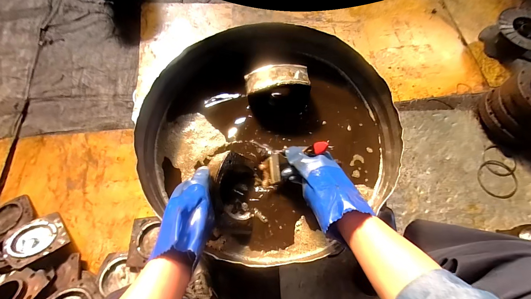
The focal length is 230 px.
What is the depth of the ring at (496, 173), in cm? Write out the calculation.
Edges: (477, 179), (517, 179)
True span ≈ 13.7 cm
Span in the image = 517 − 477 = 40 px
Depth = focal length × true span / span in the image = 230 × 13.7 / 40 = 78.8 cm
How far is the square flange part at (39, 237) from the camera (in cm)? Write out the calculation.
Edges: (0, 258), (64, 225)
True span ≈ 24.1 cm
Span in the image = √((64 − 0)² + (258 − 225)²) = 72 px
Depth = focal length × true span / span in the image = 230 × 24.1 / 72 = 77.0 cm
